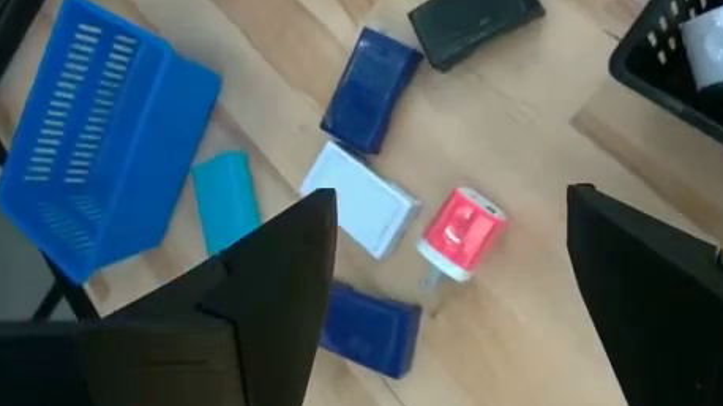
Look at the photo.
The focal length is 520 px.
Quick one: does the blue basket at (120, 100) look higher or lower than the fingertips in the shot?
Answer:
Higher
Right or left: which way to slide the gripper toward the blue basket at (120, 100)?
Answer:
Left
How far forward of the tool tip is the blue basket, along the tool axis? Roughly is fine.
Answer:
267 millimeters
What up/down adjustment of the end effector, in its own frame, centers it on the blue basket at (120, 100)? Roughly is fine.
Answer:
Down: 56 millimeters
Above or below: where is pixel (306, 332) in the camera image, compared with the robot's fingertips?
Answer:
Below
